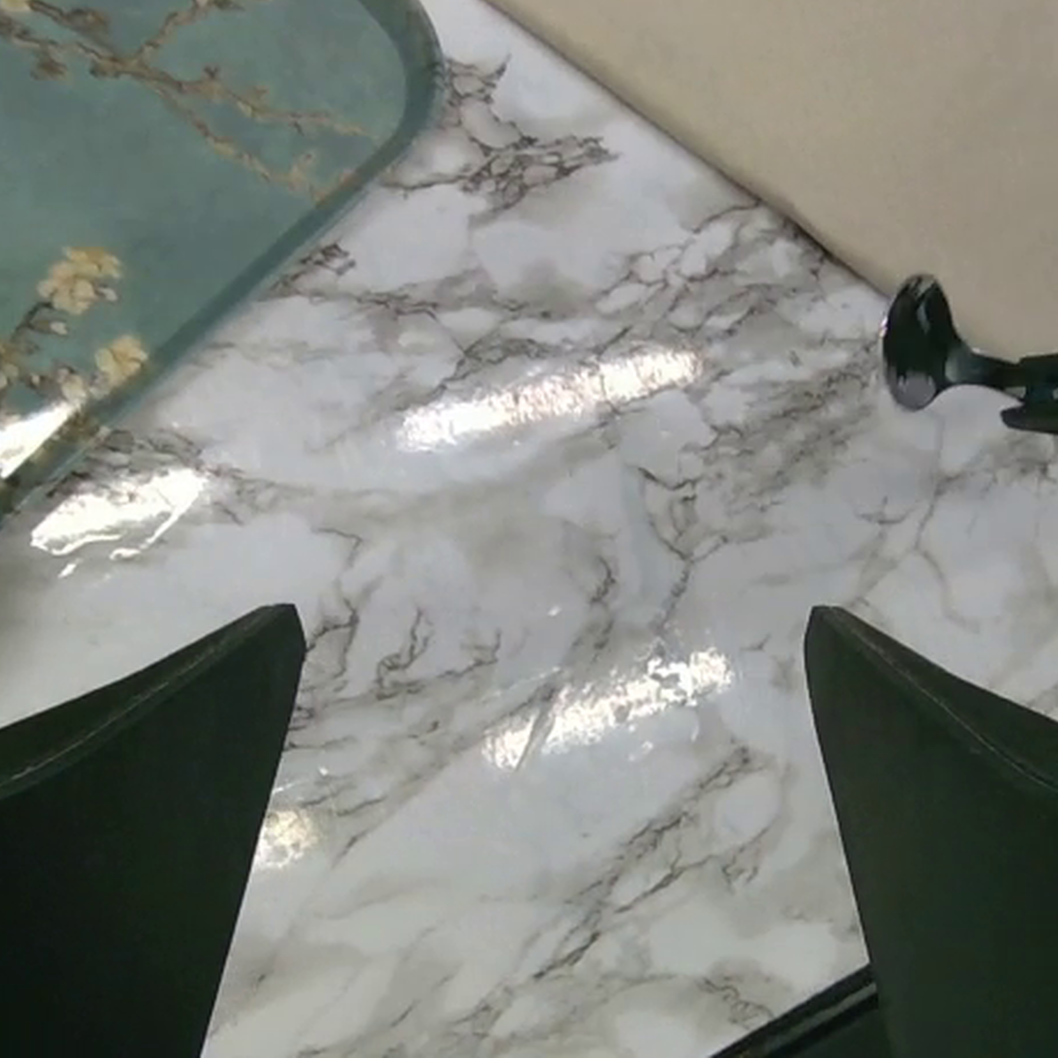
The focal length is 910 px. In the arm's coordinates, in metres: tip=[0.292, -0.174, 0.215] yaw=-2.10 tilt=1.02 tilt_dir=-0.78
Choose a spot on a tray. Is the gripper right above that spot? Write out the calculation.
Tray: at (100, 141)
Spot straight below the gripper: (369, 613)
Offset right in the picture ≈ -0.096 m
Offset up in the picture ≈ 0.158 m
Picture right, in the arm's axes = (cos(yaw), sin(yaw)) = (cos(-2.10), sin(-2.10)) = (-0.505, -0.863)
Picture up, in the arm's axes = (-sin(yaw), cos(yaw)) = (0.863, -0.505)
Move = offset right * picture right + offset up * picture up = -0.096 * (-0.505, -0.863) + 0.158 * (0.863, -0.505) = (0.185, 0.003) m
Goal = tip + move = (0.292, -0.174) + (0.185, 0.003) = (0.477, -0.171) m
Length of the move = sqrt(0.185^2 + 0.003^2) = 0.185 m
Lined up (within 0.02 m)? 0.185 >= 0.02, so no
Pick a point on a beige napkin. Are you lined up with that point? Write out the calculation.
Beige napkin: at (1001, 123)
Spot straight below the gripper: (369, 613)
Offset right in the picture ≈ 0.311 m
Offset up in the picture ≈ 0.248 m
Picture right, in the arm's axes = (cos(yaw), sin(yaw)) = (cos(-2.10), sin(-2.10)) = (-0.505, -0.863)
Picture up, in the arm's axes = (-sin(yaw), cos(yaw)) = (0.863, -0.505)
Move = offset right * picture right + offset up * picture up = 0.311 * (-0.505, -0.863) + 0.248 * (0.863, -0.505) = (0.057, -0.394) m
Goal = tip + move = (0.292, -0.174) + (0.057, -0.394) = (0.349, -0.568) m
Length of the move = sqrt(0.057^2 + (-0.394)^2) = 0.398 m
Lined up (within 0.02 m)? 0.398 >= 0.02, so no
